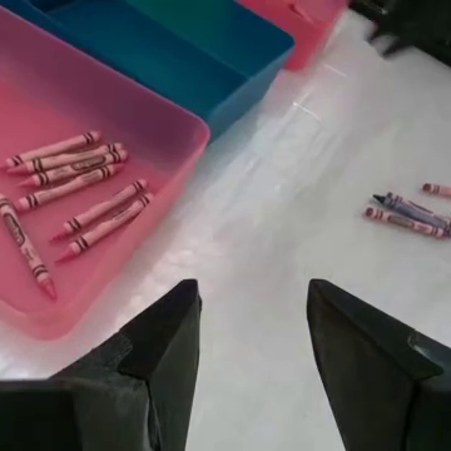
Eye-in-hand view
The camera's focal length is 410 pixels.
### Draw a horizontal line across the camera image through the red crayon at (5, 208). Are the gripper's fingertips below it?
yes

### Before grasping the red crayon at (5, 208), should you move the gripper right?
no

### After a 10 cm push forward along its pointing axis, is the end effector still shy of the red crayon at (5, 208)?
yes

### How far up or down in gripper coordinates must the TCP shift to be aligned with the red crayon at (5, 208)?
2.8 cm down

